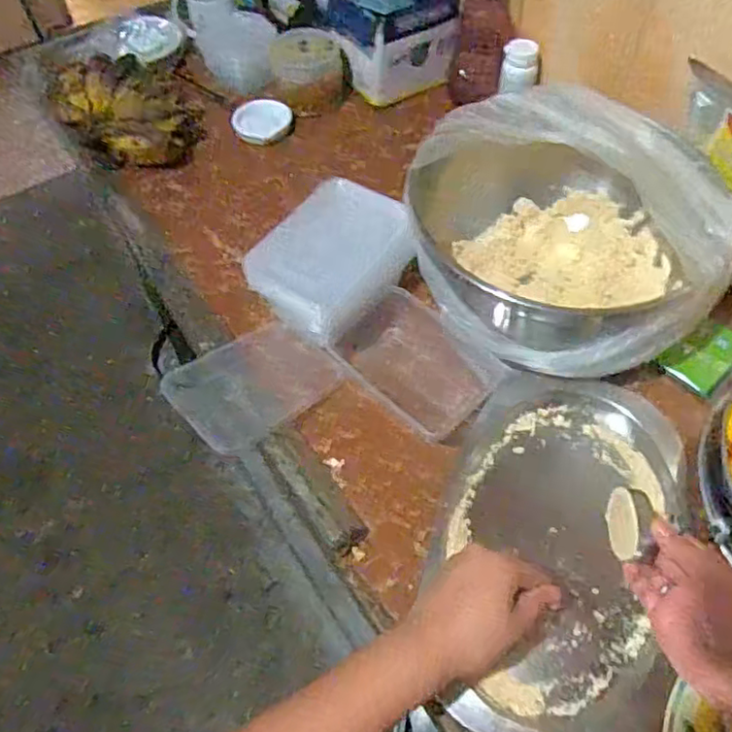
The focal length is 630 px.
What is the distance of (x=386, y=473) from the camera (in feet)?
2.04

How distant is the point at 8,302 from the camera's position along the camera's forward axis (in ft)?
1.33

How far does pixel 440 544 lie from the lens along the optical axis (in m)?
0.59

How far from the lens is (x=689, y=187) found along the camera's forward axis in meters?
0.57

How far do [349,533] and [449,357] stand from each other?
0.22m

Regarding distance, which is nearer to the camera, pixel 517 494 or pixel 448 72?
pixel 517 494

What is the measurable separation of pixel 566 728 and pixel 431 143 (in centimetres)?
54.4

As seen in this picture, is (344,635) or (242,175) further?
(242,175)

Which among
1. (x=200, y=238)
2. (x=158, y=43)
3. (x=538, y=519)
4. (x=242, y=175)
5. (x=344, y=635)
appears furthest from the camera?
(x=158, y=43)

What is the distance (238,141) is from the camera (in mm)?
899

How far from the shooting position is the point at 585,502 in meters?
0.61

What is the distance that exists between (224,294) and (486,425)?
0.34 m

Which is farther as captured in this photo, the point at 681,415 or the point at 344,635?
the point at 681,415

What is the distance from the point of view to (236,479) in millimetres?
558

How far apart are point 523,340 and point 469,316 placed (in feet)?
0.20

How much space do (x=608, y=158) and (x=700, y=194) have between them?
10.9 centimetres

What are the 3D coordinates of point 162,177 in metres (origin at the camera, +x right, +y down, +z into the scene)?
(-0.266, -0.247, 0.826)

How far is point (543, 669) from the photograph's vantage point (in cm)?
53.0

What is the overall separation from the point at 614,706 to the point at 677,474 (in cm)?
21.7

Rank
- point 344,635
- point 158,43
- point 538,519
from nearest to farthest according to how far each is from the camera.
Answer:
point 344,635, point 538,519, point 158,43

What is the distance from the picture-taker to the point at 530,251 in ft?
2.47

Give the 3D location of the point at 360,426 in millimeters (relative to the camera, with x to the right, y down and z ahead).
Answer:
(-5, 62, 647)

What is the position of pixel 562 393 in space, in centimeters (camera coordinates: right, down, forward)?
(20.4, 2.9, 65.2)
